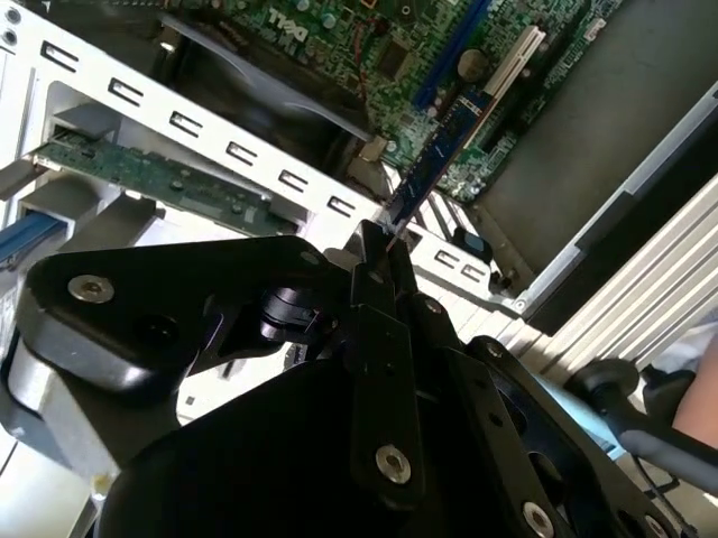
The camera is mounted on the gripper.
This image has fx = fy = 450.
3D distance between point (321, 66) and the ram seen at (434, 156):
0.189m
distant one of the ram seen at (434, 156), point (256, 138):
point (256, 138)
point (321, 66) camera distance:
0.297m
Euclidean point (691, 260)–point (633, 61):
0.245m
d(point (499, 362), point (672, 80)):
0.208m
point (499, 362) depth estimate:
0.113m
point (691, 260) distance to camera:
0.412m
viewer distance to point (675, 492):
1.909m
